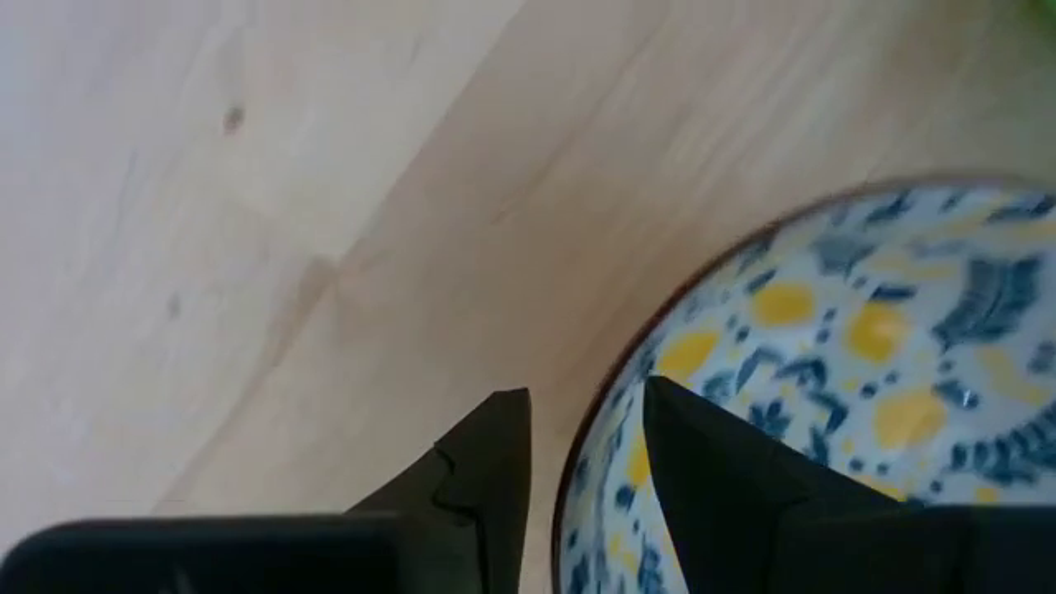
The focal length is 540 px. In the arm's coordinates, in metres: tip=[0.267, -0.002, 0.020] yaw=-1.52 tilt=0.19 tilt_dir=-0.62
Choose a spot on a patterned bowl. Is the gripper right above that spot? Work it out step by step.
Patterned bowl: pixel (860, 330)
Going straight down, the gripper lands at: (555, 349)
Error right in the picture ~ 0.070 m
Error up in the picture ~ 0.008 m
Picture right, in the arm's axes = (cos(yaw), sin(yaw)) = (cos(-1.52), sin(-1.52)) = (0.051, -0.999)
Picture up, in the arm's axes = (-sin(yaw), cos(yaw)) = (0.999, 0.051)
Move = error right * picture right + error up * picture up = 0.070 * (0.051, -0.999) + 0.008 * (0.999, 0.051) = (0.012, -0.070) m
New position = tip + move = (0.267, -0.002) + (0.012, -0.070) = (0.279, -0.072) m
Distance to move = sqrt(0.012**2 + (-0.070)**2) = 0.071 m
Lined up (within 0.02 m)? 0.071 >= 0.02, so no
